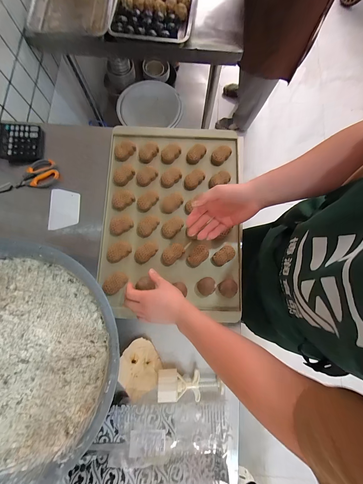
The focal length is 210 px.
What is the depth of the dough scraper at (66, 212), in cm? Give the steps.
Opposite edges: (59, 188), (59, 229)
Actual size ≈ 12.4 cm
Size in pixels = 229 − 188 = 41 px
Distance = focal length × actual size ÷ size in pixels = 210 × 12.4 ÷ 41 = 63.5 cm
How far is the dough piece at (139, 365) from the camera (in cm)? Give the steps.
Opposite edges: (137, 338), (137, 400)
Actual size ≈ 16.5 cm
Size in pixels = 400 − 338 = 62 px
Distance = focal length × actual size ÷ size in pixels = 210 × 16.5 ÷ 62 = 55.9 cm
